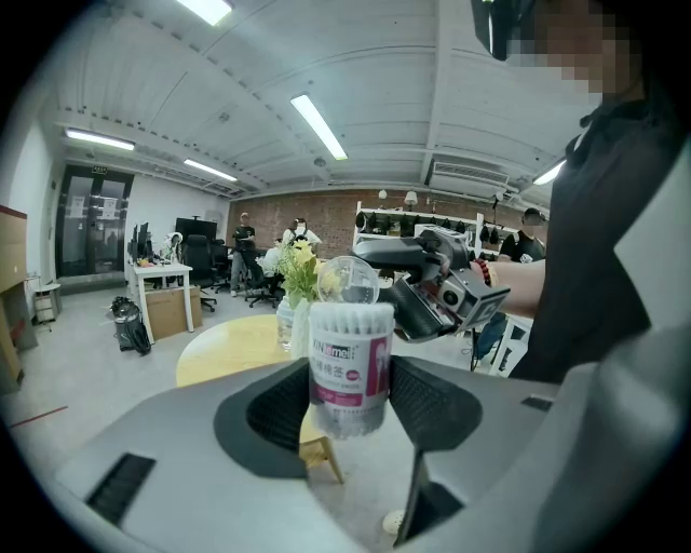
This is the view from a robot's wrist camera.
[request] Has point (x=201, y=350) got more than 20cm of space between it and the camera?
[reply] Yes.
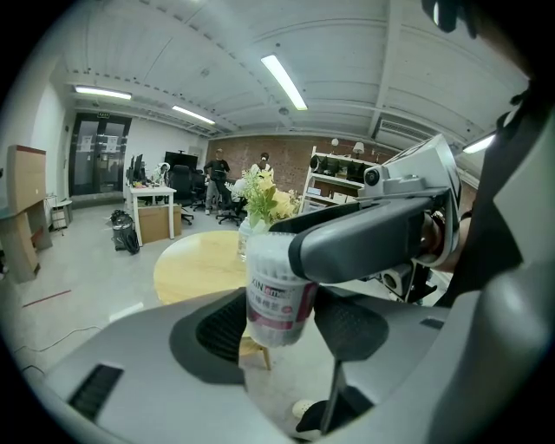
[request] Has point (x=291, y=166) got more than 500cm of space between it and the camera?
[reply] No.
